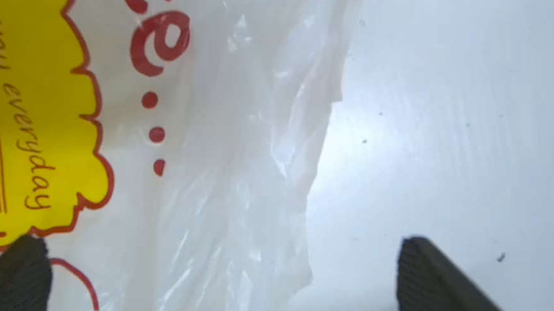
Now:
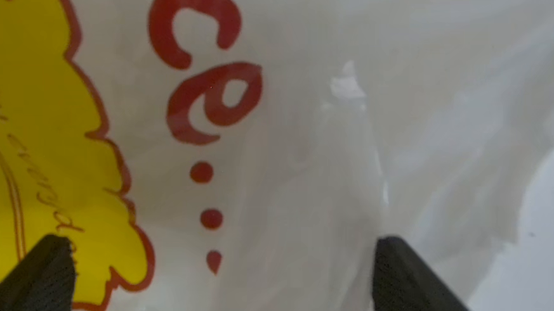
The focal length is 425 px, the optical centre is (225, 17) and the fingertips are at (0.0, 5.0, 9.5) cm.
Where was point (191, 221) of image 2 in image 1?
[142, 138]
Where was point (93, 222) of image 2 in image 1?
[63, 158]
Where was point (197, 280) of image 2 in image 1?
[147, 184]
